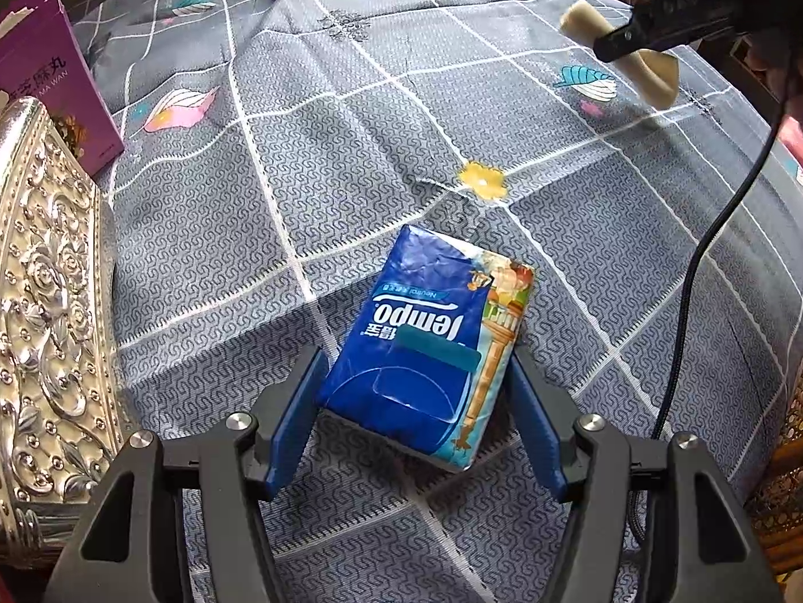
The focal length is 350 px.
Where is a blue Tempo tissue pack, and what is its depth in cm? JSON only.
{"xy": [416, 373], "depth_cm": 9.8}
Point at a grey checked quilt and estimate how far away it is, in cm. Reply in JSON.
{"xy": [302, 88], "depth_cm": 20.8}
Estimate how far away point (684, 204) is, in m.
0.184
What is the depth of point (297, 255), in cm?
14.8
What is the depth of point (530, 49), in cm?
26.4
